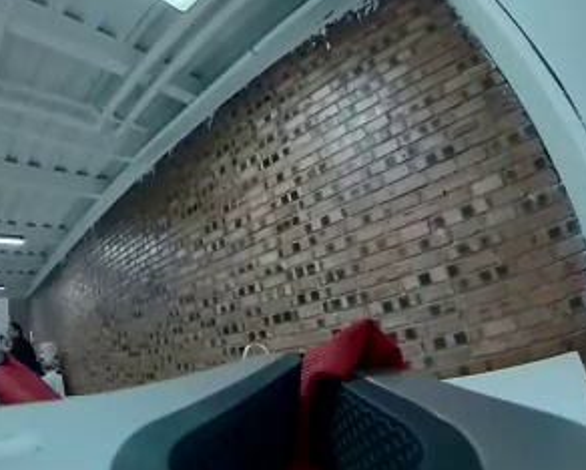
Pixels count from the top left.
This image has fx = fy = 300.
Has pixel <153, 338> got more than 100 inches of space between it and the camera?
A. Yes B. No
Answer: B. No
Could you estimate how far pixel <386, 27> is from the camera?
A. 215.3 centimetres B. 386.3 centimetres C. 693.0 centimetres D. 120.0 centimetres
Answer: D. 120.0 centimetres
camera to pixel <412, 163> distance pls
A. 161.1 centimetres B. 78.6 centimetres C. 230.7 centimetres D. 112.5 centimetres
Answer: D. 112.5 centimetres
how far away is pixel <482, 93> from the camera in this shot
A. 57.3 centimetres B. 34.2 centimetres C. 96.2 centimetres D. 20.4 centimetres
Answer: C. 96.2 centimetres
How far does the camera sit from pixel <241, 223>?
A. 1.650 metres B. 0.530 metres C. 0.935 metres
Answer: A. 1.650 metres
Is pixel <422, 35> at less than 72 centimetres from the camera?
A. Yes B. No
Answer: B. No
